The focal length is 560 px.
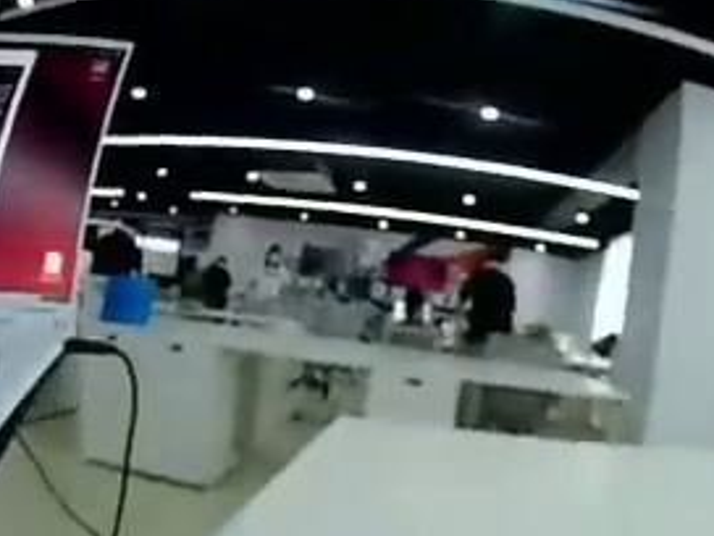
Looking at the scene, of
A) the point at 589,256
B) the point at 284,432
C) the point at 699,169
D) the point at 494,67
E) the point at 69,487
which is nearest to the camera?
the point at 69,487

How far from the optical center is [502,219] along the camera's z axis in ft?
16.23

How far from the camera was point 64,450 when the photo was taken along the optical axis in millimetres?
2779

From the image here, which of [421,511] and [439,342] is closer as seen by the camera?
[421,511]

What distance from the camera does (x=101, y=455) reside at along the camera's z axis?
264.9cm

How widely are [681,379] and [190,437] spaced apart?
2.50m

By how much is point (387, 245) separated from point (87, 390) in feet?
10.26

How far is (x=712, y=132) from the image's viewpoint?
2475 mm

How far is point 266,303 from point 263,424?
200.3 centimetres

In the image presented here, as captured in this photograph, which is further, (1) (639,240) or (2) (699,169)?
(1) (639,240)

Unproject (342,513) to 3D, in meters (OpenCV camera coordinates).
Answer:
(-0.027, 0.274, 0.589)

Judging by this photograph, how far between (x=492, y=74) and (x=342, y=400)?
2694 millimetres

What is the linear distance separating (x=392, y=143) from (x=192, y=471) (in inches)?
129.09

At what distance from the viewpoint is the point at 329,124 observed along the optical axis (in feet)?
16.12

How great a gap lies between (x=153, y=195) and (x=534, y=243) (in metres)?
3.93

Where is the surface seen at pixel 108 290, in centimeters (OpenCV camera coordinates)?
(-137.2, 7.4, 282.1)

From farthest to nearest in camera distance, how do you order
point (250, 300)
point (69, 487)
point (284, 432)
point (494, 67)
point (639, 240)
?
point (250, 300) → point (284, 432) → point (494, 67) → point (639, 240) → point (69, 487)

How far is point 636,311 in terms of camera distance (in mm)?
2822

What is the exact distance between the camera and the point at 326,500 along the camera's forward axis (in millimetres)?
630

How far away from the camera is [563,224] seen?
478.9cm

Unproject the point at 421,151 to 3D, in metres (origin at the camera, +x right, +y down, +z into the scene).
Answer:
(0.534, -1.036, 4.844)

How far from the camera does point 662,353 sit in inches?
96.04

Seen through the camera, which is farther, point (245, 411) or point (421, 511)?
point (245, 411)
